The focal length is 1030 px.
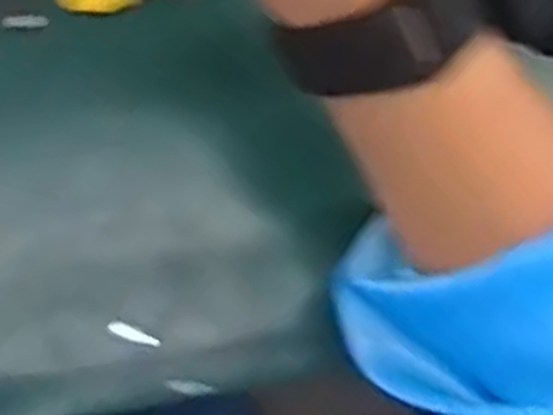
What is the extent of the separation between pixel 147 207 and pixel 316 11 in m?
0.15

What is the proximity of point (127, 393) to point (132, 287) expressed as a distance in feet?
0.13

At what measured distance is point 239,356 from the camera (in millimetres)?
402

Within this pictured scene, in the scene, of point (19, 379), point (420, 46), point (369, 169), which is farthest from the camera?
point (19, 379)

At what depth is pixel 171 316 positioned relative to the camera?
1.322ft

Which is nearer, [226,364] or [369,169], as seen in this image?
[369,169]

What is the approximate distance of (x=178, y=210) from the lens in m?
0.41

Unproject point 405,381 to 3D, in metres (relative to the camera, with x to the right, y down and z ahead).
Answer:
(0.041, 0.056, 0.339)

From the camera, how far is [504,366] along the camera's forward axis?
0.992 ft

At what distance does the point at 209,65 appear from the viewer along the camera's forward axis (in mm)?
409

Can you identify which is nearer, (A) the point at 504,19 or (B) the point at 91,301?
(A) the point at 504,19

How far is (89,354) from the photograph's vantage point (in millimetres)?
398

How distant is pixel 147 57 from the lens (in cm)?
40.8

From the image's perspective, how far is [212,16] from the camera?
1.339 feet

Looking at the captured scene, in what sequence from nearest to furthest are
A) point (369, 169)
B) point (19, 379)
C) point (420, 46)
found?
point (420, 46) < point (369, 169) < point (19, 379)

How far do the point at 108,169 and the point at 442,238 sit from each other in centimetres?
14.4

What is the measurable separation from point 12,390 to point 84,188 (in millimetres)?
82

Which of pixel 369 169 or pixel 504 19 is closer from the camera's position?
pixel 504 19

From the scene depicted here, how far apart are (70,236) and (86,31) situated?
82mm

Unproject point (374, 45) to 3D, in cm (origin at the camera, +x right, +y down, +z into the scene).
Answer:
(2.6, -4.4, 27.8)

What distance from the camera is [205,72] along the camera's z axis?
1.342ft

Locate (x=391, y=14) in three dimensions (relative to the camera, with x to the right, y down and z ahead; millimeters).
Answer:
(30, -51, 272)

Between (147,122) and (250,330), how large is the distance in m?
0.09
